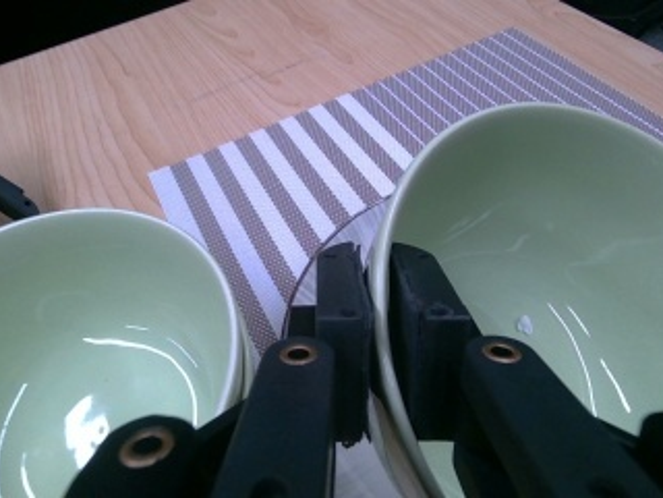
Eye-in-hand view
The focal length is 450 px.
Q: Tell me the distance from the camera to the surface at x=556, y=77.
A) 18.5 cm
B) 32.0 cm
A: B)
Q: Of the two, the surface at x=628, y=152 and the surface at x=382, y=204, which is closest to the camera?
A) the surface at x=628, y=152
B) the surface at x=382, y=204
A: A)
Q: Work out how far the surface at x=487, y=347 is from the camera's viewpoint.
A) 1.8 cm
B) 7.1 cm
C) 3.6 cm
D) 14.0 cm
A: B)
Q: Depth reading at the surface at x=392, y=372?
A) 5.6 cm
B) 8.1 cm
A: B)
Q: is the surface at x=564, y=81 more distant from the lens than the surface at x=349, y=208
A) No
B) Yes
A: B)
